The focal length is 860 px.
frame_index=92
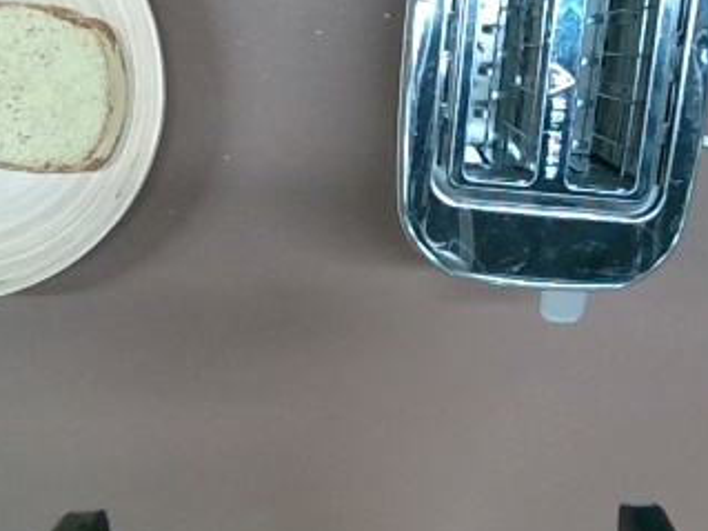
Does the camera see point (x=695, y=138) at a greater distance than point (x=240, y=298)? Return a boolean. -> False
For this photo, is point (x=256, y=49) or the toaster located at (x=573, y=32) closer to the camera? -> toaster located at (x=573, y=32)
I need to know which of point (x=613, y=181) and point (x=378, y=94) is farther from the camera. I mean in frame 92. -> point (x=378, y=94)
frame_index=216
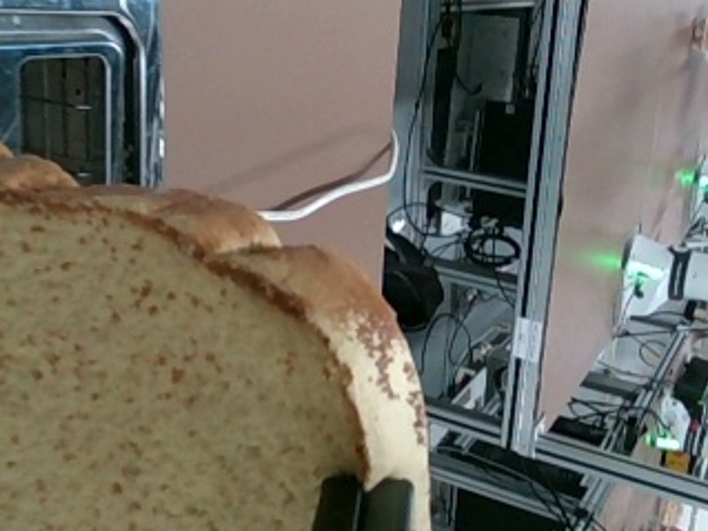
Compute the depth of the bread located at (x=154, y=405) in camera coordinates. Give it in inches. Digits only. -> 7.2
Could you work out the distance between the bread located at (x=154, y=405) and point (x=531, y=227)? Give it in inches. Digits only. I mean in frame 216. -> 54.0
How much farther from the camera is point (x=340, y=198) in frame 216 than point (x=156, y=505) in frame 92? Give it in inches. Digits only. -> 4.5
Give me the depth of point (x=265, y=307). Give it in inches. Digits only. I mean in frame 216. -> 6.3
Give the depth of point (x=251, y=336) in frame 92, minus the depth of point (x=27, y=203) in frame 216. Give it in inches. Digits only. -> 18.2
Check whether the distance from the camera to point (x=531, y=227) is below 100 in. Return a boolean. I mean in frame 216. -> True
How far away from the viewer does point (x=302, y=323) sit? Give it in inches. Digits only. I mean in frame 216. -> 6.1
